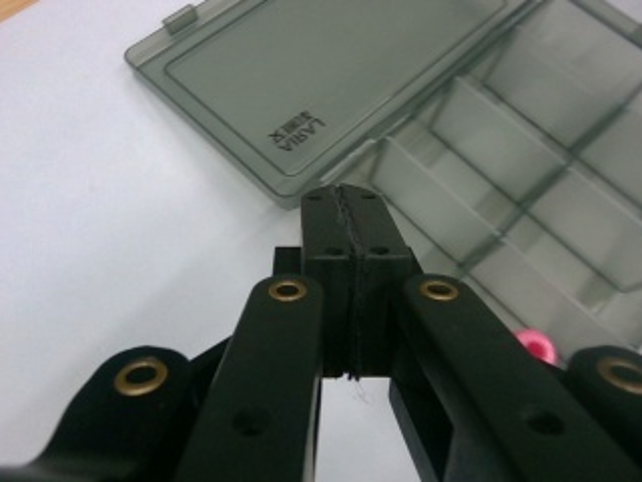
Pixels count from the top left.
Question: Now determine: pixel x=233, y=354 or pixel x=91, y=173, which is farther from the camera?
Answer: pixel x=91, y=173

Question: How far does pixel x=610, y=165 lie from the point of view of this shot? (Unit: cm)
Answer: ~22.9 centimeters

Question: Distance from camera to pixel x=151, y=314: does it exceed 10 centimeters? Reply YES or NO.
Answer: YES

